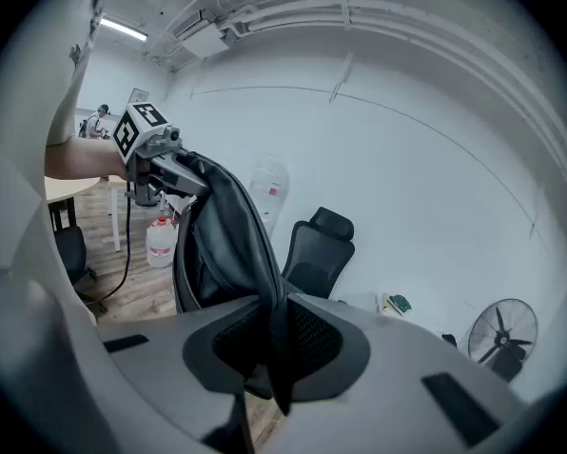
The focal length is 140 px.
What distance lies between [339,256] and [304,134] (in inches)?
42.65

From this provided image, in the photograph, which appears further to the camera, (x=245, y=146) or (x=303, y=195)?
(x=245, y=146)

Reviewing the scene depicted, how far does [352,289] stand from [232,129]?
82.33 inches

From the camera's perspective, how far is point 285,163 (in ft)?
3.775

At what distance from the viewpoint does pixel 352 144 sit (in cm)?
100.3

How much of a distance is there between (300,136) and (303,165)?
27.6 centimetres

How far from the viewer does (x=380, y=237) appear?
100.2 cm

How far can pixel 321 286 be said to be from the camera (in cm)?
108.6

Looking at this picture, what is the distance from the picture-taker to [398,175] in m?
0.897

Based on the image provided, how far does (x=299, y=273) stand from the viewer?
1066 millimetres

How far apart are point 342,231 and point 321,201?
0.305m

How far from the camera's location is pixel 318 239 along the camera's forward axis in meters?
1.065

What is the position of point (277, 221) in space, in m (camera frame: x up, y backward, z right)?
(0.054, -1.340, -0.058)

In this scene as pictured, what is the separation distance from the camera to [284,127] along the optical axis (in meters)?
1.206

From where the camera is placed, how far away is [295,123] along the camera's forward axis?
116.4 centimetres

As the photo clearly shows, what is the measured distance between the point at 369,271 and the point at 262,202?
104.2 centimetres

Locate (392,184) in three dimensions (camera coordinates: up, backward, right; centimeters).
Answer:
(32.3, -92.5, 82.9)

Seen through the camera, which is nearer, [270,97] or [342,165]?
[342,165]

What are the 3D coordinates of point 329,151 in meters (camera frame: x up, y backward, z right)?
(0.621, -1.085, 0.385)

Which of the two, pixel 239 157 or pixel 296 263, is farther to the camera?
pixel 239 157

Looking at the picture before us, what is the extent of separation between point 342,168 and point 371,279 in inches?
36.64
